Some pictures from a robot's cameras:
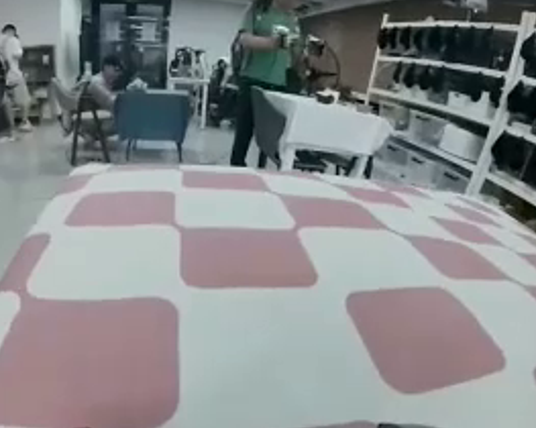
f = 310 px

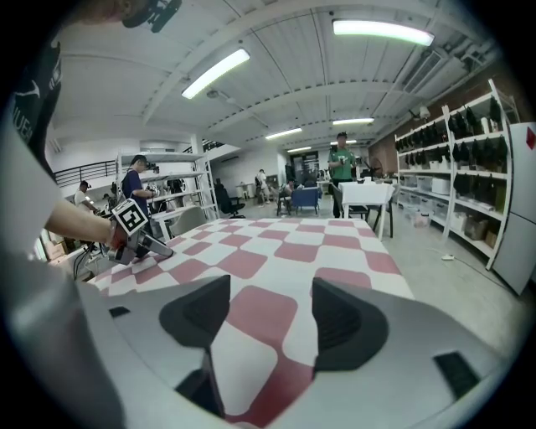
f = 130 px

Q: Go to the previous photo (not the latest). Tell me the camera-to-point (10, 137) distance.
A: About 3.45 meters.
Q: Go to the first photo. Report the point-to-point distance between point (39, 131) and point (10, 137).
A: About 0.44 meters.
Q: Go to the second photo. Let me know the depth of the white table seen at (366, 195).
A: About 1.34 meters.
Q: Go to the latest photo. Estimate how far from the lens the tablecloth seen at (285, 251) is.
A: About 0.29 meters.
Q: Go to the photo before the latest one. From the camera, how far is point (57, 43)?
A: About 4.23 meters.
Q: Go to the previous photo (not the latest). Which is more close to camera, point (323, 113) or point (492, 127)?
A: Point (323, 113).
